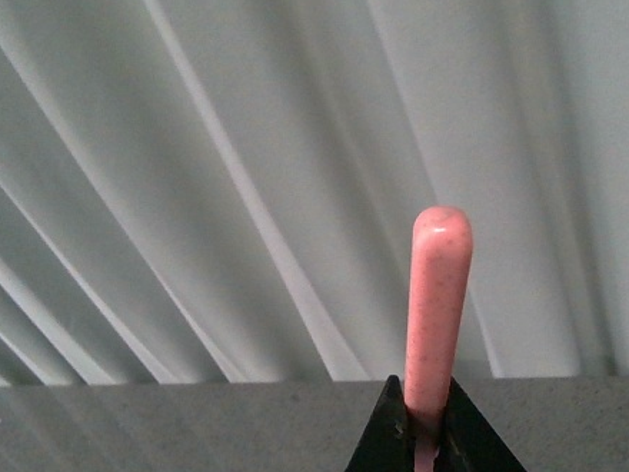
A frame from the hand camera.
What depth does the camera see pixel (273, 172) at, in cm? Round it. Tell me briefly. In camera coordinates, pixel (273, 172) has a depth of 49 cm.
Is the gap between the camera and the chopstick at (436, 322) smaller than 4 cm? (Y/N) N
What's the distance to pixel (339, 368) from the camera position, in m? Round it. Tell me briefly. The estimated depth of pixel (339, 368) from the camera is 0.64 m.
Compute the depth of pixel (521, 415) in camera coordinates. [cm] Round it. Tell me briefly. Pixel (521, 415) is at a depth of 50 cm.
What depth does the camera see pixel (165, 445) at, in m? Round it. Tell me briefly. The camera is separated from pixel (165, 445) by 0.69 m.
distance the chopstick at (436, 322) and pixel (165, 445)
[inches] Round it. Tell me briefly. Measured in 3D, the distance from the chopstick at (436, 322) to pixel (165, 445) is 27 in.
